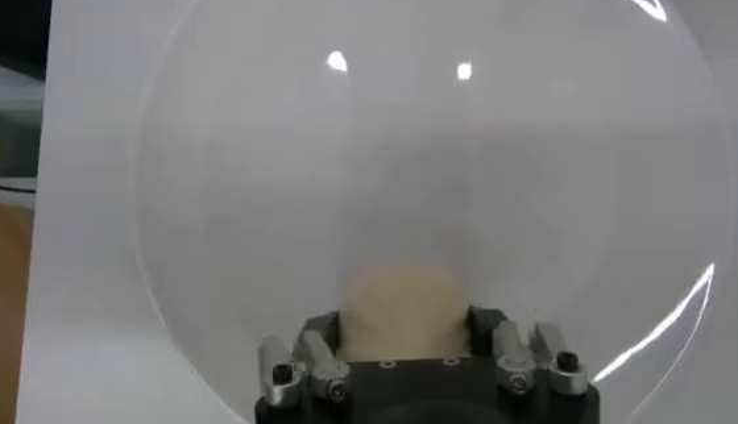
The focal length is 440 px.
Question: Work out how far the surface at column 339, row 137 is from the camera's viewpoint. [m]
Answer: About 0.25 m

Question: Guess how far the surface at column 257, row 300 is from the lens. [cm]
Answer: About 24 cm

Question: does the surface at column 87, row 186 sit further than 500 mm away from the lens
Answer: No

